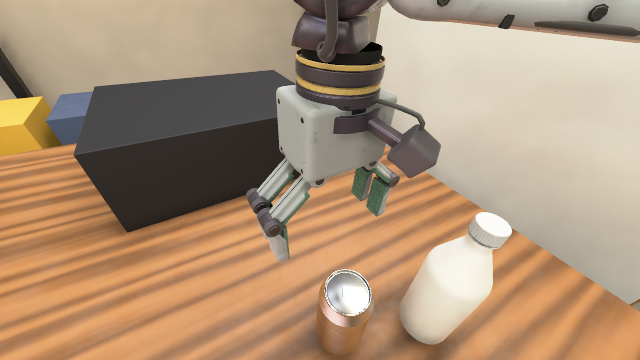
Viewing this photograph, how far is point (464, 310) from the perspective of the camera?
27.1 centimetres

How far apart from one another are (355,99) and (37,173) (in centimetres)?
83.7

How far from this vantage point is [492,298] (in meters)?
0.40

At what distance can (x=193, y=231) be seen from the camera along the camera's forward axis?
476 millimetres

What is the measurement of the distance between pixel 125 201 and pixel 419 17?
519mm

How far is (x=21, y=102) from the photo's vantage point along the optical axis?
85.2 centimetres

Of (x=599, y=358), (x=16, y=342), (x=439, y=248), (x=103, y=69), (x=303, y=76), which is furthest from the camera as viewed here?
(x=103, y=69)

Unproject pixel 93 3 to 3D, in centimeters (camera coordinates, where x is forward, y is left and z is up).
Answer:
(109.6, 103.7, 80.8)

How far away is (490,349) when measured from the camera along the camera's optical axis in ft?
1.12

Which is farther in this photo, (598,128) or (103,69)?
(103,69)

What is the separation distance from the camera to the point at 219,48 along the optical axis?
1.45m

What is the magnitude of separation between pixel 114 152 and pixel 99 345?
27.4 cm

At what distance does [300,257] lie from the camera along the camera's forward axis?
44.3 centimetres

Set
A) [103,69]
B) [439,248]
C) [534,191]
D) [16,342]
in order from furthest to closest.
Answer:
[103,69] > [534,191] > [16,342] > [439,248]

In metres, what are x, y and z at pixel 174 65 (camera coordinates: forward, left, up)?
(1.380, 0.839, 0.660)

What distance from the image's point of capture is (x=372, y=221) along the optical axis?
0.52m

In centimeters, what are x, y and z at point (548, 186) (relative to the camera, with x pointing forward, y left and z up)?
(53.9, -51.4, -1.5)

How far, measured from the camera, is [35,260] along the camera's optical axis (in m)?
0.41

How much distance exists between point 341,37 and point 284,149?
9.8 cm

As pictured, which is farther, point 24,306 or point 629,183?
point 629,183

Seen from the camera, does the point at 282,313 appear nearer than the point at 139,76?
Yes

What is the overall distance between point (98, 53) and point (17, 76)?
32.1 centimetres

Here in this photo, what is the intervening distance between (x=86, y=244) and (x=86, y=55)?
1.26m
